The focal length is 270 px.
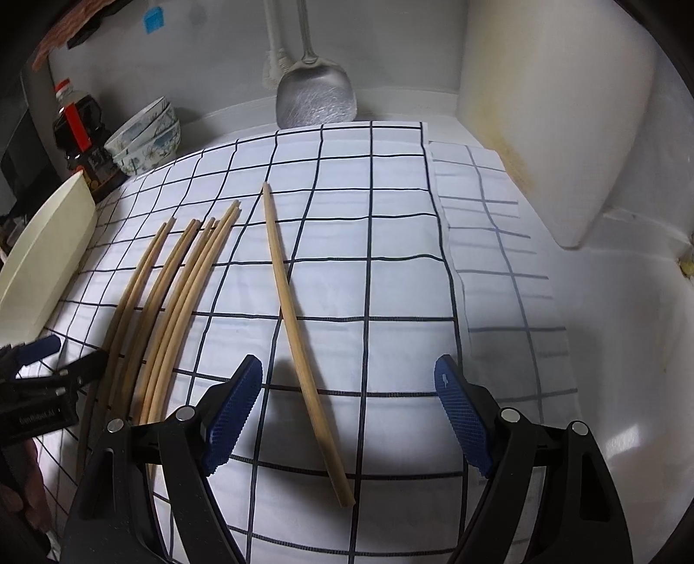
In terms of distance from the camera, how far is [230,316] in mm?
147

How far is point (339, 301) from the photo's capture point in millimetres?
146

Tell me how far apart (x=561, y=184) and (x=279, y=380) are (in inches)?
9.40

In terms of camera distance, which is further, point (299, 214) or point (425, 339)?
point (299, 214)

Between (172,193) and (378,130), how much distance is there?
226mm

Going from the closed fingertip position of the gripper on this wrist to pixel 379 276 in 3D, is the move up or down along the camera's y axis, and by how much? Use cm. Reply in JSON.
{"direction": "up", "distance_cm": 4.8}

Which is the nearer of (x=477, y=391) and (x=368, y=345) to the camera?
(x=477, y=391)

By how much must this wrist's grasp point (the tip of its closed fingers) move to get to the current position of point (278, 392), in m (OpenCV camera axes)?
(-0.036, 0.011, -0.007)

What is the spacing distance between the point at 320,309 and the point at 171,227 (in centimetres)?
17.5

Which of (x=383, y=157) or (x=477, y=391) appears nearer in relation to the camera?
(x=477, y=391)

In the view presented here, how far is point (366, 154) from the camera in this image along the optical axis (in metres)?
0.216

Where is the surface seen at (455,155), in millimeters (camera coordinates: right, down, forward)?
(98, -129, 207)

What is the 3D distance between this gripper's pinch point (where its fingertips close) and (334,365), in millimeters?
9

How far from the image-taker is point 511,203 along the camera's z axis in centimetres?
18.6

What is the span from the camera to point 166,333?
0.140 metres

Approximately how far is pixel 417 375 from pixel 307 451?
0.062 metres

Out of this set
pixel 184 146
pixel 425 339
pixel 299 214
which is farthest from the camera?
pixel 184 146

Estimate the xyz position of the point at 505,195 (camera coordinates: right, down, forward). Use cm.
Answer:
(13.4, -8.6, 18.8)

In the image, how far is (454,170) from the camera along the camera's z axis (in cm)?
20.0

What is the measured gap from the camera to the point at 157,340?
0.137 metres

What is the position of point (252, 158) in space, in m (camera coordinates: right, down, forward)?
(-0.097, -0.138, 0.231)

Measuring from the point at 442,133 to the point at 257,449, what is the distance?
1.194ft

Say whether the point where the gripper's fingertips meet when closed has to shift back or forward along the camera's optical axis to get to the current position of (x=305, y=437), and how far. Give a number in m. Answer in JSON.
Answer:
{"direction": "back", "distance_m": 0.021}

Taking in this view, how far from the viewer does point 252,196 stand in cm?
21.2

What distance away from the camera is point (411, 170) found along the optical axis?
205 millimetres

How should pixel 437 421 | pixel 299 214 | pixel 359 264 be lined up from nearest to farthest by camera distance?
pixel 437 421 < pixel 359 264 < pixel 299 214

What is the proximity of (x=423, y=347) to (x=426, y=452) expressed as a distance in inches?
2.01
